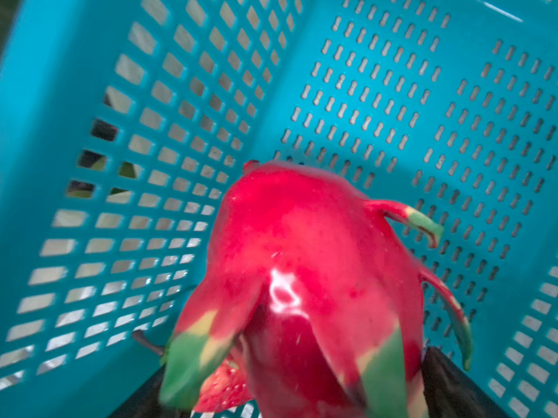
Question: Operator question: how far should I jog the arm left/right and up/down to center on the teal basket at pixel [484, 102]?
Answer: Translate 11.0 cm to the right and 7.6 cm up.

Question: How far past the fingertips, in the pointing direction, is the teal basket at pixel [484, 102]?
Answer: About 11.3 cm along the axis.

